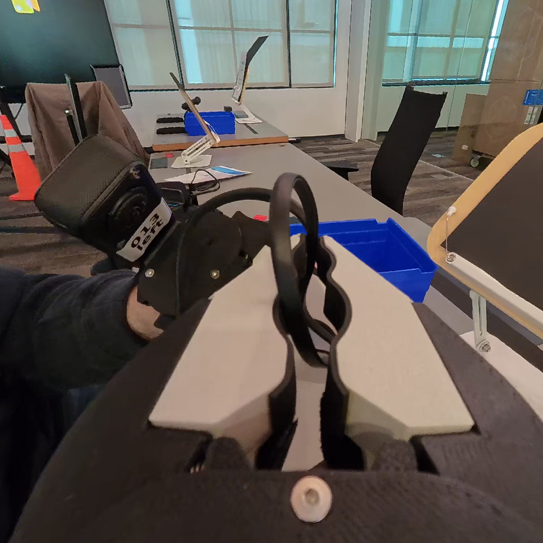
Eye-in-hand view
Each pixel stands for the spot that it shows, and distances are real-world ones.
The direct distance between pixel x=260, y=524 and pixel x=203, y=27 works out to 5.558 meters.
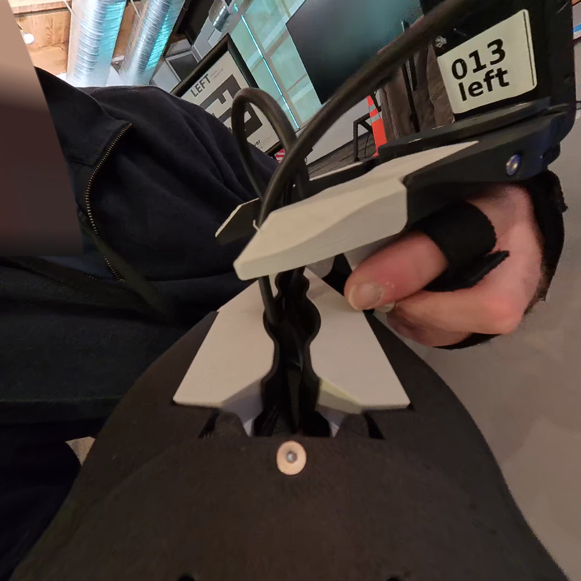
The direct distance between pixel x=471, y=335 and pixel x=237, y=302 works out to 0.114 meters.
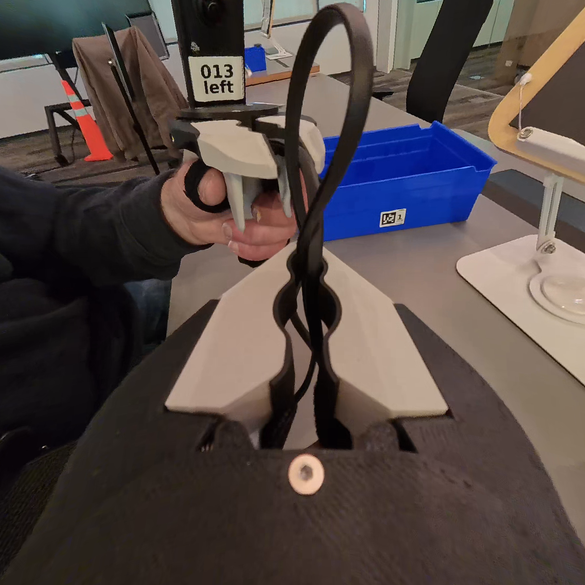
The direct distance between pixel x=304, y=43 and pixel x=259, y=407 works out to 0.107 meters.
